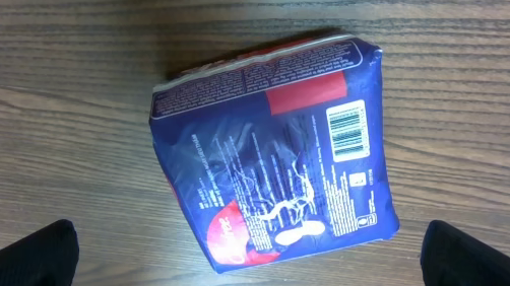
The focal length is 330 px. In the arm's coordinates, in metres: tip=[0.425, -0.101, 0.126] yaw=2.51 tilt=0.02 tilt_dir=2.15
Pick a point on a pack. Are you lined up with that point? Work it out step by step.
Pack: pixel (265, 121)
Going straight down, the gripper lands at: (238, 124)
Error right in the image: about 0.014 m
Error up in the image: about 0.001 m
Image right, in the arm's axes = (cos(yaw), sin(yaw)) = (cos(2.51), sin(2.51)) = (-0.807, 0.590)
Image up, in the arm's axes = (-sin(yaw), cos(yaw)) = (-0.590, -0.807)
Move = error right * image right + error up * image up = 0.014 * (-0.807, 0.590) + 0.001 * (-0.590, -0.807) = (-0.012, 0.007) m
New position = tip + move = (0.425, -0.101) + (-0.012, 0.007) = (0.413, -0.094) m
Distance to move = sqrt((-0.012)^2 + 0.007^2) = 0.014 m
Lined up (within 0.02 m)? 0.014 < 0.02, so yes
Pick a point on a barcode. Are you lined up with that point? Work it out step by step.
Barcode: pixel (346, 115)
Going straight down, the gripper lands at: (238, 124)
Error right in the image: about 0.052 m
Error up in the image: about 0.005 m
Image right, in the arm's axes = (cos(yaw), sin(yaw)) = (cos(2.51), sin(2.51)) = (-0.807, 0.590)
Image up, in the arm's axes = (-sin(yaw), cos(yaw)) = (-0.590, -0.807)
Move = error right * image right + error up * image up = 0.052 * (-0.807, 0.590) + 0.005 * (-0.590, -0.807) = (-0.045, 0.027) m
New position = tip + move = (0.425, -0.101) + (-0.045, 0.027) = (0.380, -0.074) m
Distance to move = sqrt((-0.045)^2 + 0.027^2) = 0.052 m
Lined up (within 0.02 m)? 0.052 >= 0.02, so no
